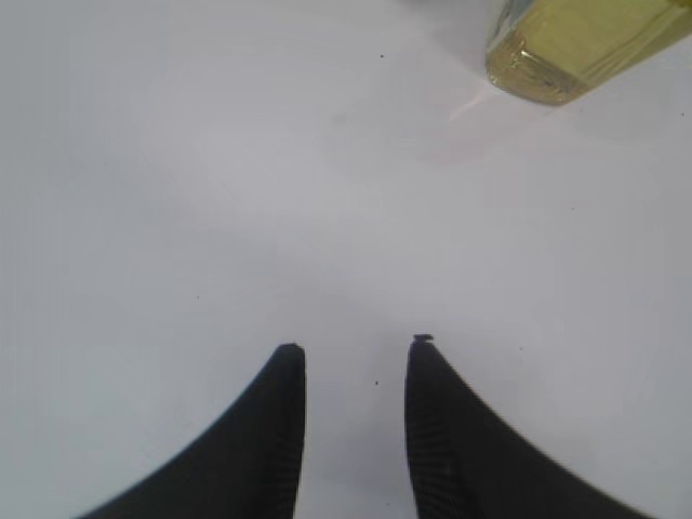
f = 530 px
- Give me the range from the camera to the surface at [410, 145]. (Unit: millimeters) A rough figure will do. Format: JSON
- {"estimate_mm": 307}
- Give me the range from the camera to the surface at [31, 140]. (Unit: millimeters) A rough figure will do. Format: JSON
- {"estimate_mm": 304}
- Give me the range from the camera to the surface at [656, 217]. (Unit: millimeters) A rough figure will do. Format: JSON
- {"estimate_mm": 310}
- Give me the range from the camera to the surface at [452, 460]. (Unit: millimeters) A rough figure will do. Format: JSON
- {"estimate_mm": 75}
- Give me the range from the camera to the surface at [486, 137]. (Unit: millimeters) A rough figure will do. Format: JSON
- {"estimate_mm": 308}
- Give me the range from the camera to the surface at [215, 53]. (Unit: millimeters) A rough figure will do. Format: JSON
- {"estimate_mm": 306}
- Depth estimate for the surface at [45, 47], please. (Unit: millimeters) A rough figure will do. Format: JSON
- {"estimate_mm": 304}
